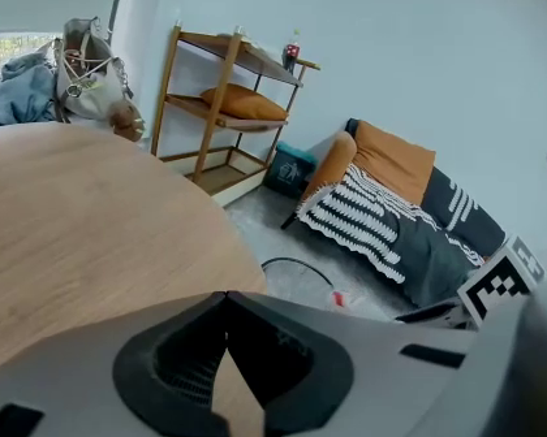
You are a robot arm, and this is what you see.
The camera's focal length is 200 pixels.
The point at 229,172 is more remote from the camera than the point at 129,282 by 107 centimetres.
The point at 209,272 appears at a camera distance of 15 centimetres.
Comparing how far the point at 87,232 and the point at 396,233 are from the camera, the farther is the point at 396,233.
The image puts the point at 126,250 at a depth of 12 centimetres.
